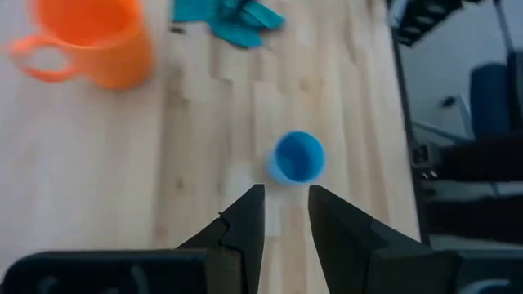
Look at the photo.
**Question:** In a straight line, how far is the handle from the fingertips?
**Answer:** Distance from the fingertips to the handle: 26.9 cm.

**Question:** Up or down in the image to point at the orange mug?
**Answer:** In this camera frame, the fingers aim at the orange mug once they move up.

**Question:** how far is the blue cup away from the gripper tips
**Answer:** Right now, the blue cup is 37.1 cm from the gripper tips.

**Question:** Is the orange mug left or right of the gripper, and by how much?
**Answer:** The left/right displacement of the orange mug relative to the tool tip is 19.5 cm to the left.

